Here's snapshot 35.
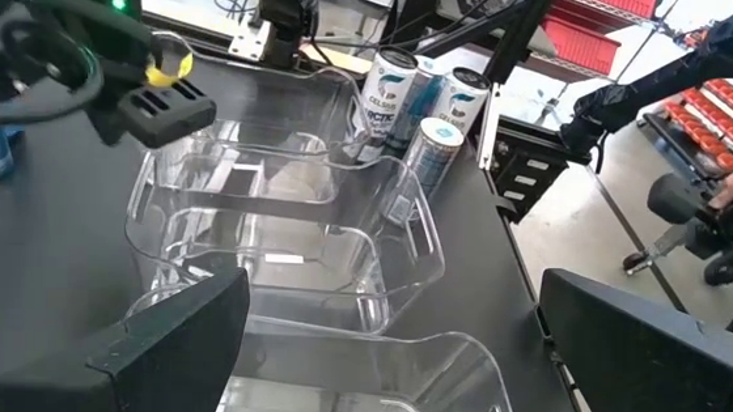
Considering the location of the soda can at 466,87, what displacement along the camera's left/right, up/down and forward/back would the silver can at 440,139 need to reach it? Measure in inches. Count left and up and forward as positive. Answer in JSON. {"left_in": -1.9, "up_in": 3.2, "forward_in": 3.1}
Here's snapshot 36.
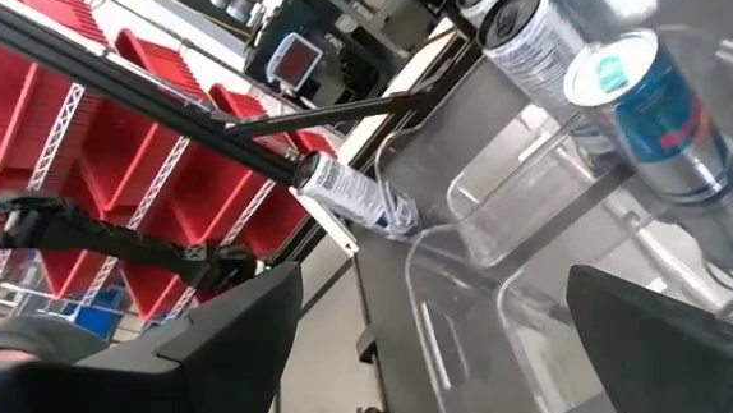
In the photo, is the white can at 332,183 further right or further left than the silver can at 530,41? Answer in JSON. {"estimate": "left"}
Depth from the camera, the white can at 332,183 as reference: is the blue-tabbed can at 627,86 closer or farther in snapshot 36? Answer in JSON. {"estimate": "closer"}
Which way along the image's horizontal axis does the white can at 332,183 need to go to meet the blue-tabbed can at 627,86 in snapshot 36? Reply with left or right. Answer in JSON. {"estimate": "right"}
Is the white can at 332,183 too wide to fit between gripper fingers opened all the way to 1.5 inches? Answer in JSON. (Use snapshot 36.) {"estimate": true}
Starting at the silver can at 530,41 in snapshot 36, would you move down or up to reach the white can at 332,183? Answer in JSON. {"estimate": "down"}
